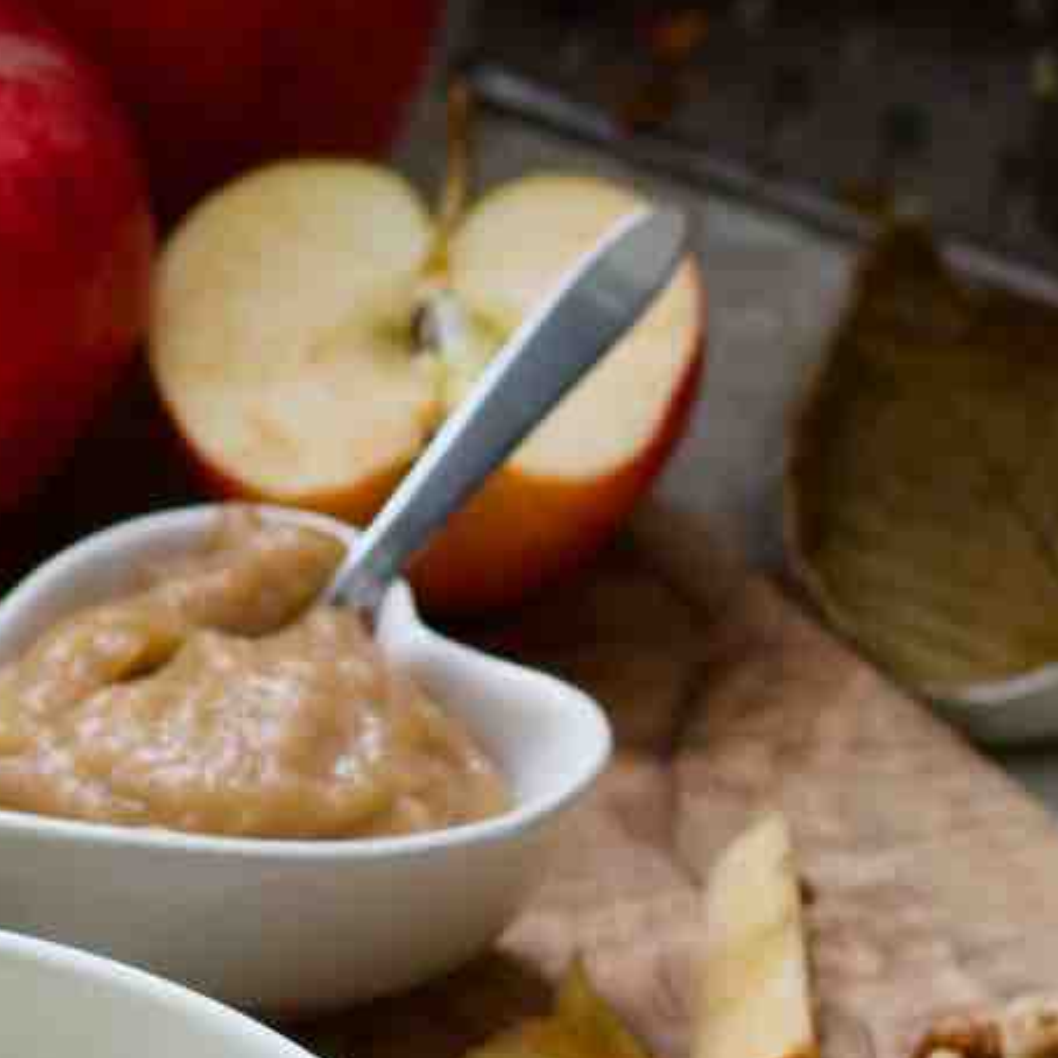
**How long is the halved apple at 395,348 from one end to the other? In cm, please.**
7.0

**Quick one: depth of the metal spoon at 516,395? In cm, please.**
88.1

